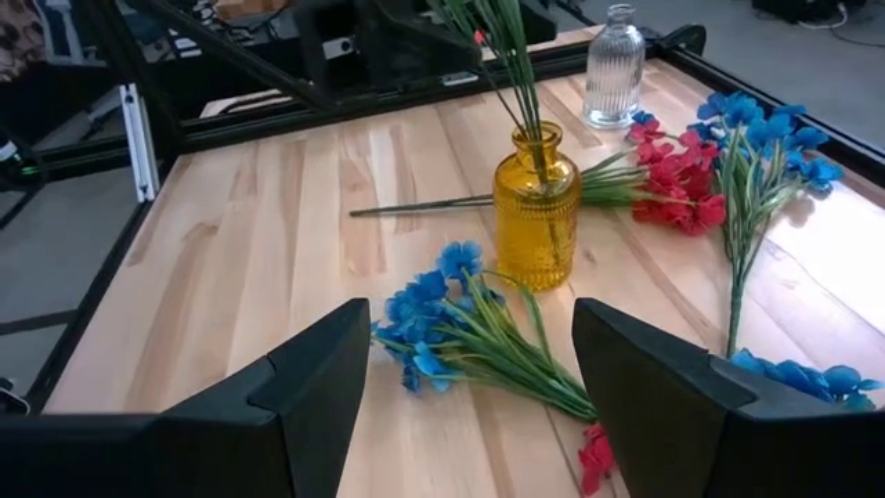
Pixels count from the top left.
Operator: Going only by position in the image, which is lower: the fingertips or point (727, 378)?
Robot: point (727, 378)
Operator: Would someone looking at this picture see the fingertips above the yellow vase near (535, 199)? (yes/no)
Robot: no
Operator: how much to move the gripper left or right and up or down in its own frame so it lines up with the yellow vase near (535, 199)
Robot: right by 5.5 centimetres; down by 2.4 centimetres
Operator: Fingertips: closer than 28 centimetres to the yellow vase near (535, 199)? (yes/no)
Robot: yes
